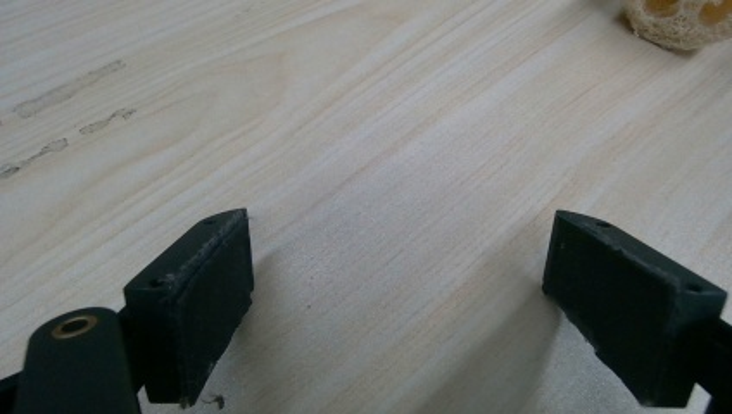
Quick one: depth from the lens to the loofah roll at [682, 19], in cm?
14.5 cm
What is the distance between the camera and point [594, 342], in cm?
7.5 cm
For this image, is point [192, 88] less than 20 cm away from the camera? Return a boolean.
true
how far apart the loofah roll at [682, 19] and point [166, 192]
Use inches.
8.0 in
